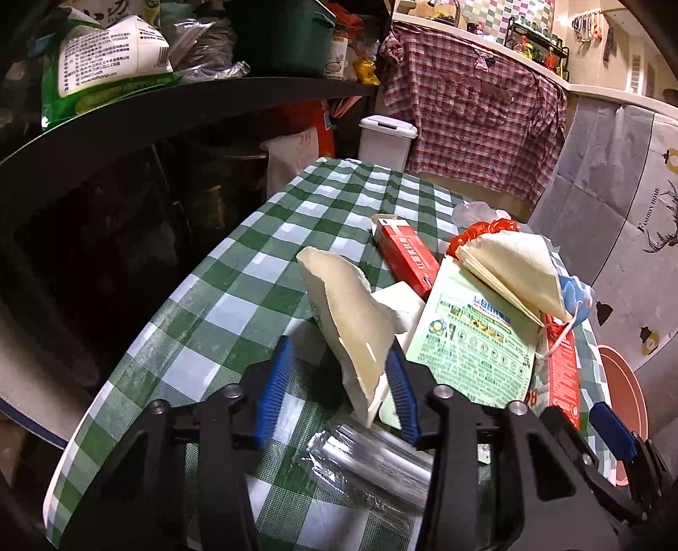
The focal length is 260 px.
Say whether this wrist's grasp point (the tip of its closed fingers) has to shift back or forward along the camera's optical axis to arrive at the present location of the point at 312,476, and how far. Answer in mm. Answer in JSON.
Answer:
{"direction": "back", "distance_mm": 19}

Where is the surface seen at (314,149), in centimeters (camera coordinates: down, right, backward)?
(-31.4, -6.3, -59.3)

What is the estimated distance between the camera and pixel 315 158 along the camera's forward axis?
0.608 metres

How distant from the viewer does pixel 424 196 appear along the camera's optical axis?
1.305ft

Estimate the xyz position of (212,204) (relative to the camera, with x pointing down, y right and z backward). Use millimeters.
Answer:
(-131, -235, -430)

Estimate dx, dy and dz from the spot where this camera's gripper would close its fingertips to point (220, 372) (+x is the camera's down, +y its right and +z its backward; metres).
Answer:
(0.028, -0.077, -0.019)

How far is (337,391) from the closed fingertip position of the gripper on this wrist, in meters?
0.045

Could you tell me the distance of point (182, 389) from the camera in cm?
13.4

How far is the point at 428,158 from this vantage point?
0.967 metres

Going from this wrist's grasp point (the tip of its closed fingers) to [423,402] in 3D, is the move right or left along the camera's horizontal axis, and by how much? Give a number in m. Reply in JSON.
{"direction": "right", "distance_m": 0.027}

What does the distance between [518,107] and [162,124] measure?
1179 millimetres

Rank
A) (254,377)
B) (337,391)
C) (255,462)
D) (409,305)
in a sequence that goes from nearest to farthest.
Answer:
(254,377), (255,462), (337,391), (409,305)

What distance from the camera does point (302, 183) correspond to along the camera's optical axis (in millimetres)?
359

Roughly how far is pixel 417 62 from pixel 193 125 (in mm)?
1001

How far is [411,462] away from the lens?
0.111 metres

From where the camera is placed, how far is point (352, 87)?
546 mm

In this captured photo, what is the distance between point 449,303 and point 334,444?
11.0 cm

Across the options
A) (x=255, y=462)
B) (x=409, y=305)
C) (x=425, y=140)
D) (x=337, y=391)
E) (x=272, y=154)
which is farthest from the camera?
(x=425, y=140)

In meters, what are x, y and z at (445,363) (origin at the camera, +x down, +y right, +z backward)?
(0.050, 0.061, -0.135)

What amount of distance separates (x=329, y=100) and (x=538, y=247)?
73.1cm

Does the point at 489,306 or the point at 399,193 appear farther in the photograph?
the point at 399,193

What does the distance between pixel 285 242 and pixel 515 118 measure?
109.7cm

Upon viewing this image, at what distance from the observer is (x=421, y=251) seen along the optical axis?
237 mm

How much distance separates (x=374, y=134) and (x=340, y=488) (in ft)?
2.974

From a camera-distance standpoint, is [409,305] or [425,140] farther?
[425,140]

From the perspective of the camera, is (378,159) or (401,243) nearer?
(401,243)

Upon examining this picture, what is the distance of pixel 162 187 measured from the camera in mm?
308
